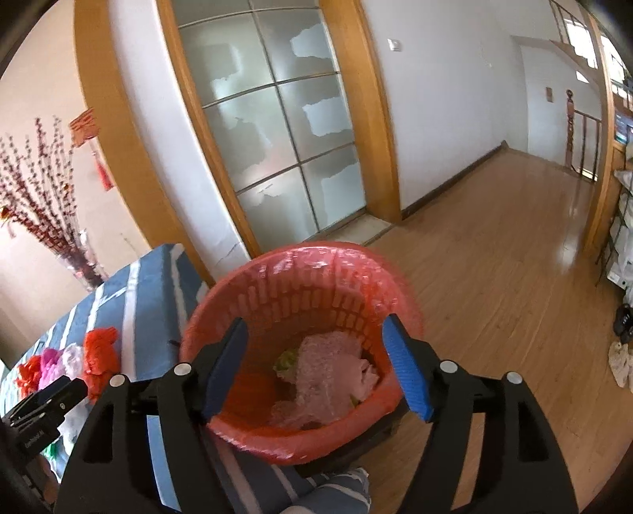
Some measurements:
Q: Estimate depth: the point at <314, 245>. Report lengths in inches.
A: 13.9
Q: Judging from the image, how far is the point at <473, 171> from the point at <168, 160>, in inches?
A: 104.2
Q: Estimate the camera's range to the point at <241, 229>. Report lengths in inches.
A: 40.3
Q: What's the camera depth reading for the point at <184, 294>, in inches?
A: 16.6
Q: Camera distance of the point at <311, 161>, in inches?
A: 55.9
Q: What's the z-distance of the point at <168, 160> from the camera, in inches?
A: 29.4
